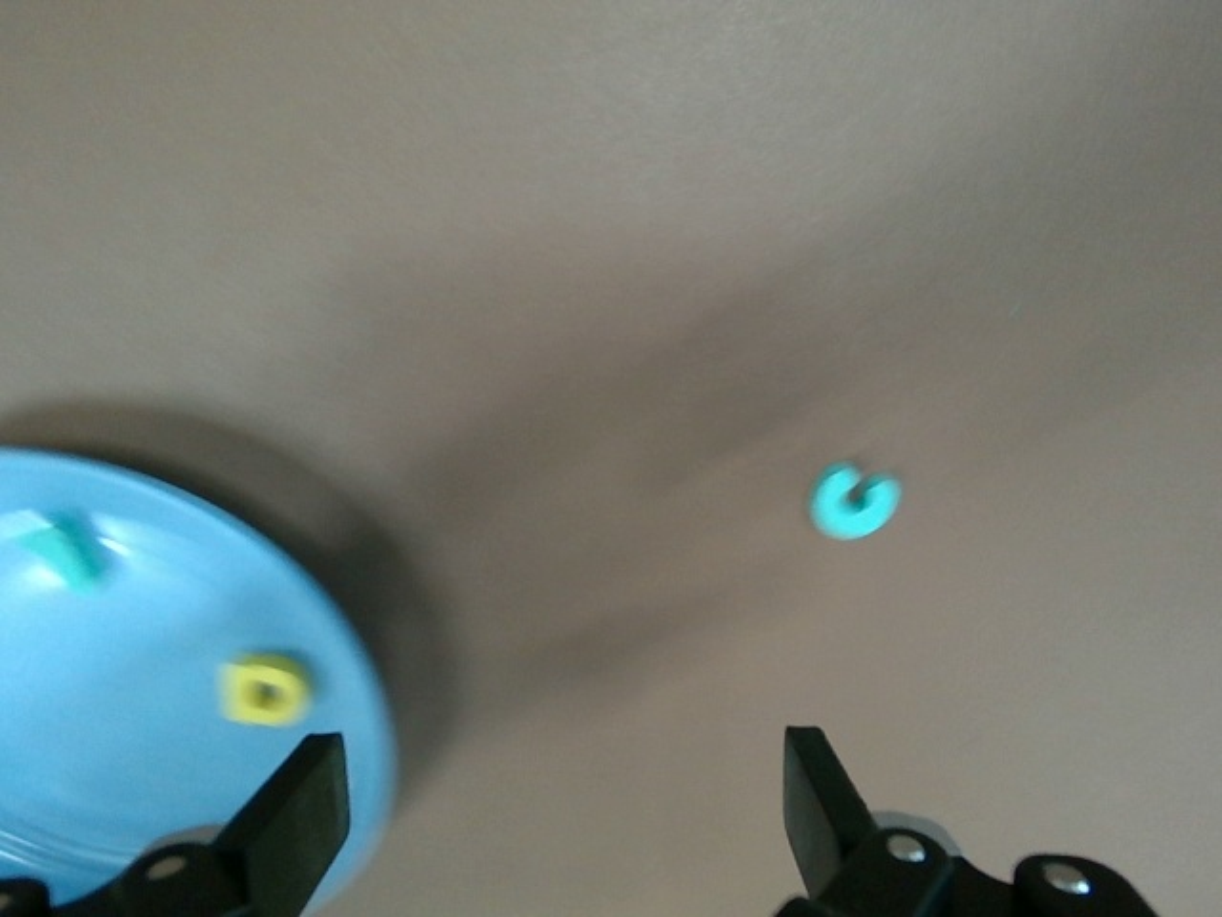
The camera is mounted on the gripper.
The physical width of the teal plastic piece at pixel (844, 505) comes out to 0.03 m.
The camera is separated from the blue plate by 0.24 m.
